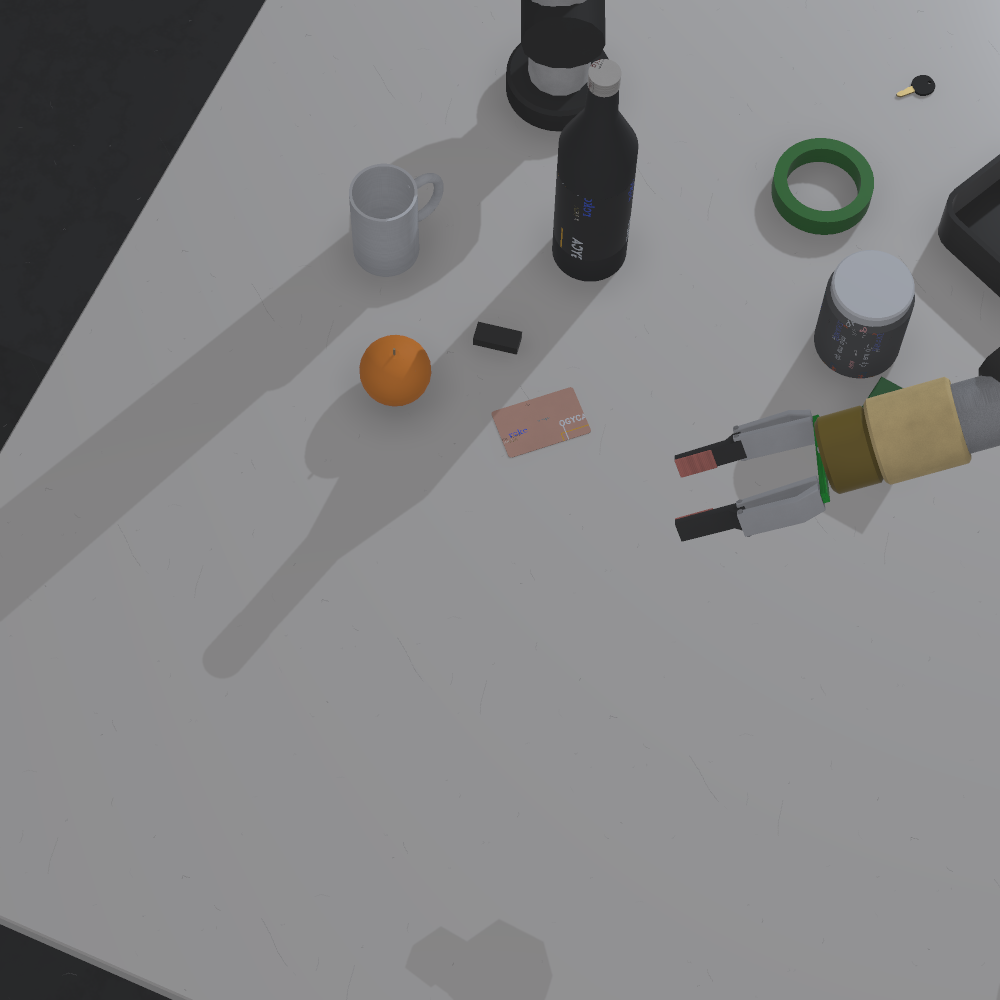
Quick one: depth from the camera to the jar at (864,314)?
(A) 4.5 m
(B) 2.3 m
(B)
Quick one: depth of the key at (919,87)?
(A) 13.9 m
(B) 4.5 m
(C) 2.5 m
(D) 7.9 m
(C)
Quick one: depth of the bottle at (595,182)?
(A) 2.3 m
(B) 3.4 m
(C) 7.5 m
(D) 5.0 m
(A)
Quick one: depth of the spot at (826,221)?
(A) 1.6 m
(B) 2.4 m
(B)
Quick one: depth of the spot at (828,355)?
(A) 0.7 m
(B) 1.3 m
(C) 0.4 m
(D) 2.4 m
(D)
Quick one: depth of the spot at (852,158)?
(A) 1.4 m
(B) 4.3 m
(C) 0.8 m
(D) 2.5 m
(D)
